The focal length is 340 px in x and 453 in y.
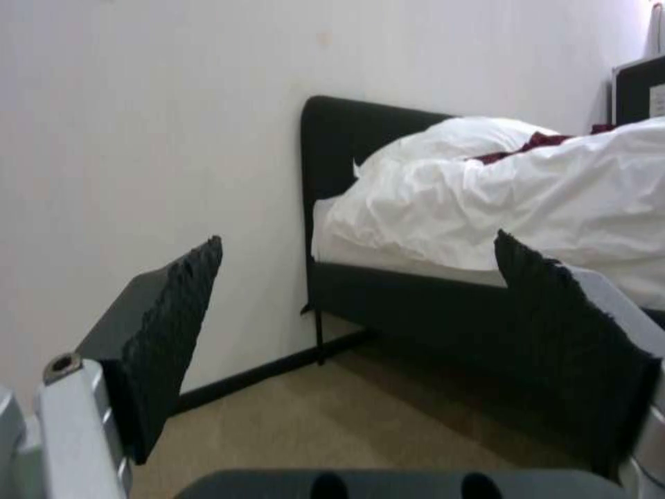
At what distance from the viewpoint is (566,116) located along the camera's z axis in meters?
2.639

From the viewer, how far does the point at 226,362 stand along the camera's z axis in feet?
3.892

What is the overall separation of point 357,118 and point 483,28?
1.094 meters

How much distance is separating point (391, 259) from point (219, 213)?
2.030ft

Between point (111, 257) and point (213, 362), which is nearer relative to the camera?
point (111, 257)

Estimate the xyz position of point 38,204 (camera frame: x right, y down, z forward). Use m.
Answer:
(-0.795, -0.094, 0.886)

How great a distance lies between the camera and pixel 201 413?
108.5 centimetres

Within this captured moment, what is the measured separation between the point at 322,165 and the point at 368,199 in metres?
0.387

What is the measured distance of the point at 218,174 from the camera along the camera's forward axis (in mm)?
1164

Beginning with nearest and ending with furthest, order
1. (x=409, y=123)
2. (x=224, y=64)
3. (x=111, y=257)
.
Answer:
(x=111, y=257) < (x=224, y=64) < (x=409, y=123)

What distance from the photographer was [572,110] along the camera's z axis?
269.9cm

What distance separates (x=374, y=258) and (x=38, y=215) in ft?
3.035

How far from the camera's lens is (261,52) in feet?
4.033

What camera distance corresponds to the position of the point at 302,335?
137.1 cm

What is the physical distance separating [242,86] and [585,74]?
3020mm

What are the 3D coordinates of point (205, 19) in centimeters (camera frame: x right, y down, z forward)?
(-43.6, -58.5, 111.5)

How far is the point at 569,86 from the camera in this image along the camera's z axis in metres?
2.644

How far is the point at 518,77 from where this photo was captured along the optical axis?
7.204 feet

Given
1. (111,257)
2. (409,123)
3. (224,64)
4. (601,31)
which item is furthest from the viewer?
(601,31)

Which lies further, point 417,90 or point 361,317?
point 417,90

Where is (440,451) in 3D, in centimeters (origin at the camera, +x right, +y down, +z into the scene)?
(26.4, 37.5, 83.5)

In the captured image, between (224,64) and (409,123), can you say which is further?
(409,123)

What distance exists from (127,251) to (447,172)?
940 millimetres
